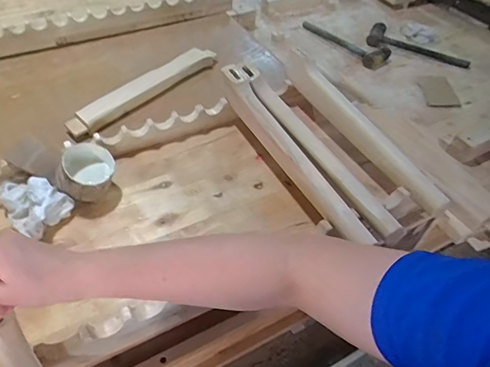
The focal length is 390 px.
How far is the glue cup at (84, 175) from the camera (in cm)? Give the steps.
Edges: (54, 171), (114, 171)
Physical size across the line of sight ~ 9.7 cm
Size in pixels = 114 - 54 = 60 px
Depth = focal length * physical size / size in pixels = 390 * 9.7 / 60 = 63.0 cm
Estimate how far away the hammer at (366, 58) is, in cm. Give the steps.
Edges: (302, 26), (390, 55)
Physical size across the line of sight ~ 31.5 cm
Size in pixels = sqrt((390 - 302)**2 + (55 - 26)**2) = 93 px
Depth = focal length * physical size / size in pixels = 390 * 31.5 / 93 = 132.1 cm
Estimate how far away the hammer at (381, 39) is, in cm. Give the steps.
Edges: (366, 38), (470, 62)
Physical size across the line of sight ~ 37.6 cm
Size in pixels = sqrt((470 - 366)**2 + (62 - 38)**2) = 107 px
Depth = focal length * physical size / size in pixels = 390 * 37.6 / 107 = 137.0 cm
